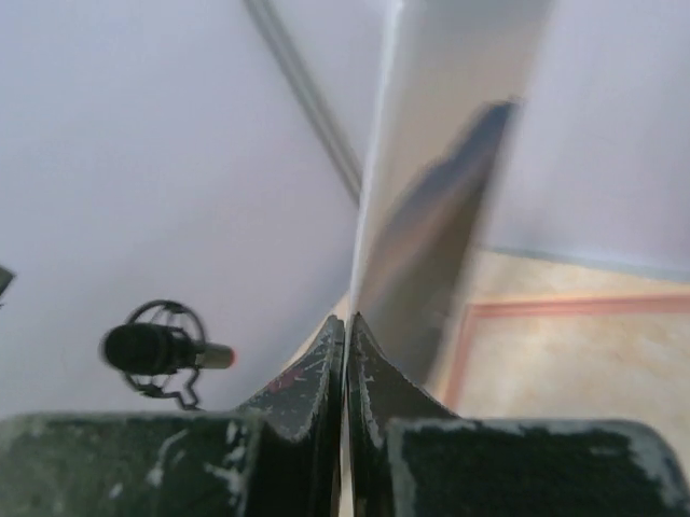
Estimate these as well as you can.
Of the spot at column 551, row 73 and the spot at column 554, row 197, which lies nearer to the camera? spot at column 551, row 73
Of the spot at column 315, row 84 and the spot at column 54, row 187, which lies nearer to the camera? spot at column 54, row 187
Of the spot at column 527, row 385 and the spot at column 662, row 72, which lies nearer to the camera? spot at column 662, row 72
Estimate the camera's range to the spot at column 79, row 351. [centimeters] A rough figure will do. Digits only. 60
